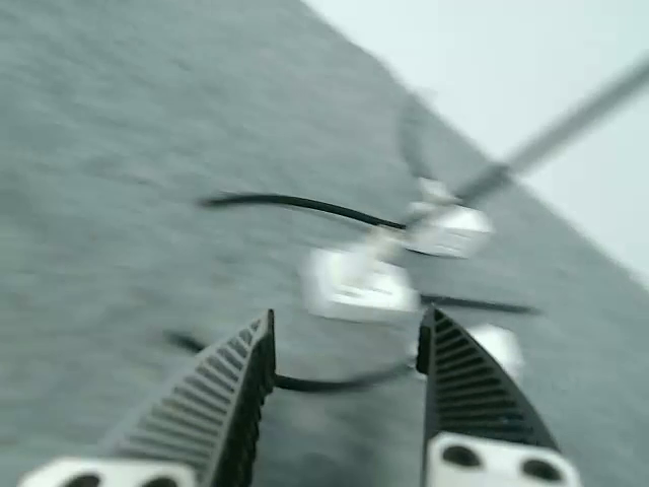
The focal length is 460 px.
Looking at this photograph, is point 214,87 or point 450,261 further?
point 450,261

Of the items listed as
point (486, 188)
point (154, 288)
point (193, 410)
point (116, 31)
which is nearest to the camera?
point (193, 410)

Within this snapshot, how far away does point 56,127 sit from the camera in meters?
0.22

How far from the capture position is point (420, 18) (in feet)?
1.32

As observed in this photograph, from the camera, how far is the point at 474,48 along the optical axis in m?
0.40

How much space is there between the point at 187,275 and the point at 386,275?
0.10 metres

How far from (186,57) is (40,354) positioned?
20.5cm

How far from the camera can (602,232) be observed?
442 mm

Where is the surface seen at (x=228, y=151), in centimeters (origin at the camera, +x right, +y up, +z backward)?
(-5.4, 5.4, -26.4)

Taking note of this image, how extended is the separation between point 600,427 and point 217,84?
1.082 ft

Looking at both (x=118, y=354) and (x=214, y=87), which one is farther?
(x=214, y=87)

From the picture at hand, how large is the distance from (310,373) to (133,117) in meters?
0.16

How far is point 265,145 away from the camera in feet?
0.93

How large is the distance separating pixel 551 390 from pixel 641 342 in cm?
15.4

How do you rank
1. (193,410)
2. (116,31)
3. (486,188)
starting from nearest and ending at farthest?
(193,410), (116,31), (486,188)

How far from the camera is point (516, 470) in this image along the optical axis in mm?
71

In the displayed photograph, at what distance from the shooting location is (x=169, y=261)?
0.680 ft

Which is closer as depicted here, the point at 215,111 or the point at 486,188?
the point at 215,111

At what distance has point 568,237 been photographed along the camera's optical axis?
1.402 ft

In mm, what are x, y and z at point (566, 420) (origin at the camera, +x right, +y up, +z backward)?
(150, -108, -281)

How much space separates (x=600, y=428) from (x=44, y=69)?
0.38 m

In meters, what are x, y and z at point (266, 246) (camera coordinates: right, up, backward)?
(-0.030, -0.001, -0.240)

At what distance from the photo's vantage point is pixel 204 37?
1.033 ft
